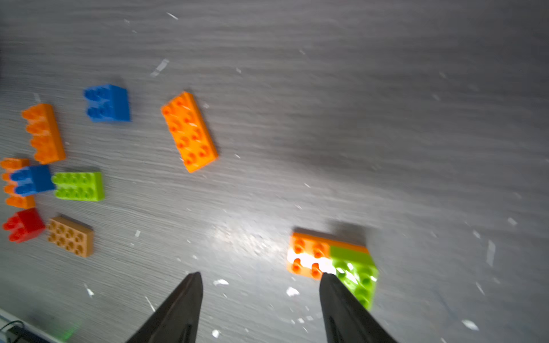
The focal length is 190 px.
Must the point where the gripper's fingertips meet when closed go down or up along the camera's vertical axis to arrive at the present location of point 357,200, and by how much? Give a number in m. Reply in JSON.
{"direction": "up", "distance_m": 0.029}

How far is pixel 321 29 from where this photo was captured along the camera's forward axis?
0.147 m

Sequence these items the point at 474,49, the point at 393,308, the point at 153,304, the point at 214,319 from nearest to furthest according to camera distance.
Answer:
the point at 474,49, the point at 393,308, the point at 214,319, the point at 153,304

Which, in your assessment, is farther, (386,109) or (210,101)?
(210,101)

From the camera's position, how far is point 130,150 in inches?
8.40

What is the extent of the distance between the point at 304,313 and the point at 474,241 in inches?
5.75

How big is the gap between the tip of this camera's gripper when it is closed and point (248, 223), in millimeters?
93

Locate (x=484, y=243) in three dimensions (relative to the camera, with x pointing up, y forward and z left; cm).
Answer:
(-4.8, 13.7, -15.6)

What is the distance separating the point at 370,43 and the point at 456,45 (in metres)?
0.053

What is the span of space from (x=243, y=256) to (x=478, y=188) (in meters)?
0.193

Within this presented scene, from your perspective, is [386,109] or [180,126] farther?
[180,126]

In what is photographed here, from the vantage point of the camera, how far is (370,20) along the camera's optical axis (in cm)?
13.8

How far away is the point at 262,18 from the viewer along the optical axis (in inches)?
6.21

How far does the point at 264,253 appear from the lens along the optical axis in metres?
0.186

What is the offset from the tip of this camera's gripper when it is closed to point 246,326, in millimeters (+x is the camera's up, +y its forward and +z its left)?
(-102, 108, 22)

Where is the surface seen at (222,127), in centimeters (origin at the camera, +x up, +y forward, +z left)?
(3.9, 18.0, 4.1)

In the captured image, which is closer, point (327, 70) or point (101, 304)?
point (327, 70)

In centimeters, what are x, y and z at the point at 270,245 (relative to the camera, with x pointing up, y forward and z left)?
(-6.5, 18.3, -0.4)

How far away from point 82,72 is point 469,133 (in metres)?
0.366

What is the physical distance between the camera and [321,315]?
0.179 m

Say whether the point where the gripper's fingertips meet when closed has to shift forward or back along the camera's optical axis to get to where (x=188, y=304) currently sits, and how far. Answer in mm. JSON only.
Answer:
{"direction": "back", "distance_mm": 19}

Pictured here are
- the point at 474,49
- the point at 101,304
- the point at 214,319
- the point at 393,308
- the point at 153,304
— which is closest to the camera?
the point at 474,49

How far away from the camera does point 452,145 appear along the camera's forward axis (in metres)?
0.135

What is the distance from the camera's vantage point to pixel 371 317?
0.064 meters

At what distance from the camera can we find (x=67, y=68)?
0.222m

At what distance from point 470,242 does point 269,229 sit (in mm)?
152

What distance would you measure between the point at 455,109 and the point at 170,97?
0.234 metres
